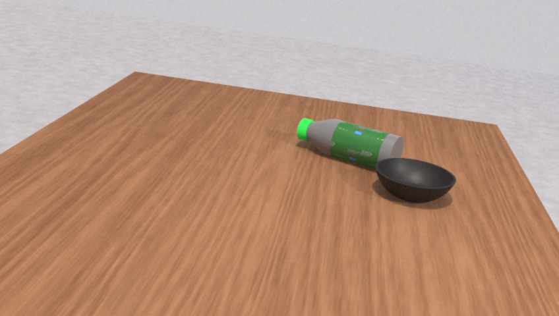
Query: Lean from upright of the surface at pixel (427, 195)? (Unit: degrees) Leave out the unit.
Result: 31
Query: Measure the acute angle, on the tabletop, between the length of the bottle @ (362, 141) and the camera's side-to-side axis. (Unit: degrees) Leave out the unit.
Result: 30
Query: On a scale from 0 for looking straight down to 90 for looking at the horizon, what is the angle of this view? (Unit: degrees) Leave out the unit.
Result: 70
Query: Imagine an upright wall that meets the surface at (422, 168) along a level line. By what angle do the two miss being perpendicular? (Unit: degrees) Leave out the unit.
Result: 64
